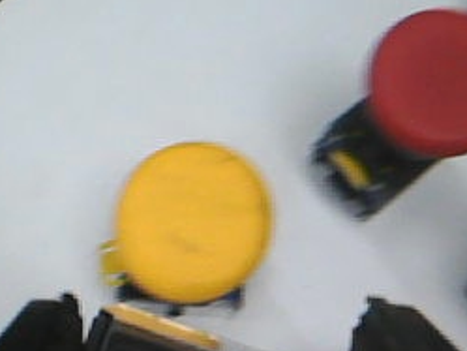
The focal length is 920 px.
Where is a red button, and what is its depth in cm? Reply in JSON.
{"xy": [443, 68], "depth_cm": 22.6}
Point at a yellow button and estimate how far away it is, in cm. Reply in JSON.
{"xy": [192, 214], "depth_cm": 21.5}
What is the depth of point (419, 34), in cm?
22.9
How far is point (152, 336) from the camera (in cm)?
13.4
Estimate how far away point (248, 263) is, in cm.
21.3
